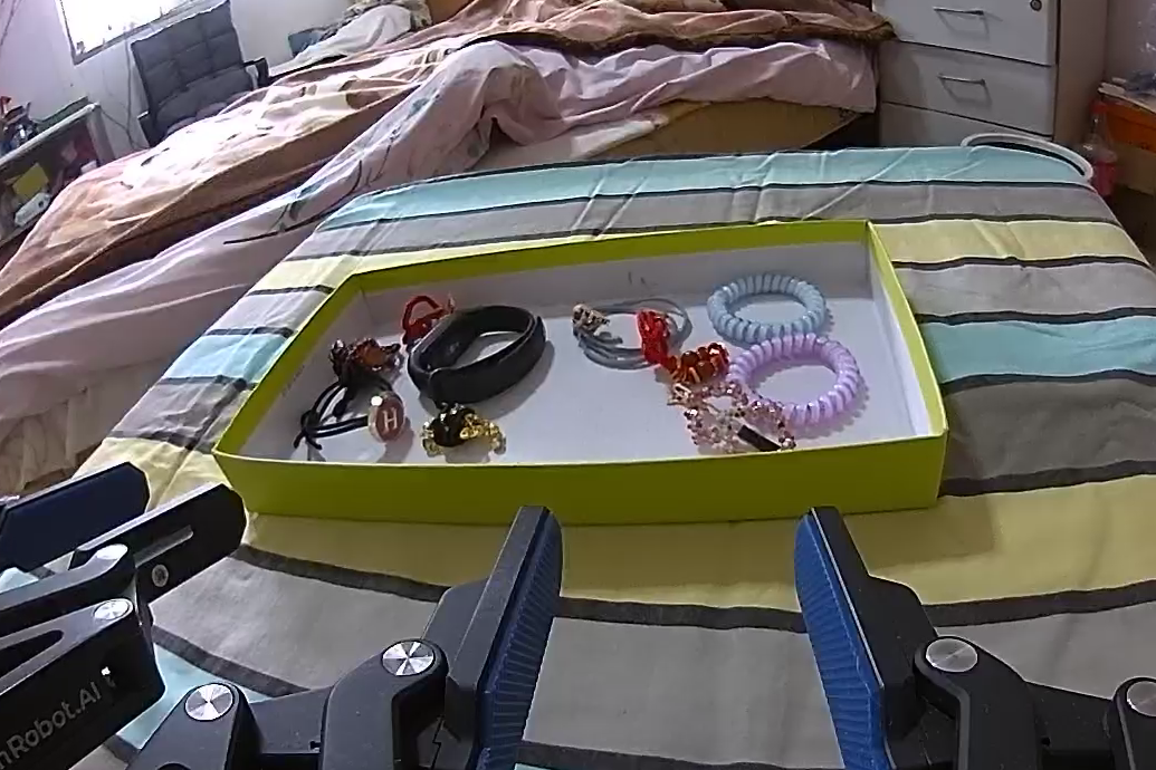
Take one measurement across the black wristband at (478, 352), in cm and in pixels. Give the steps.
True size ≈ 6.3 cm
Edge pixels: (412, 379), (543, 326)
Apparent size = √((543 - 412)² + (379 - 326)²) = 141 px
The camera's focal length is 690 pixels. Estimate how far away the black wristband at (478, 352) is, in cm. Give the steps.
Depth = focal length × true size / apparent size = 690 × 6.3 / 141 = 30.8 cm
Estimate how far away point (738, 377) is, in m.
0.271
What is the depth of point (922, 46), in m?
1.180
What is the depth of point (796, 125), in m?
1.222
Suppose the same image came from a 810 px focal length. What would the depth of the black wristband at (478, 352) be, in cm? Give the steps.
Depth = focal length × true size / apparent size = 810 × 6.3 / 141 = 36.2 cm
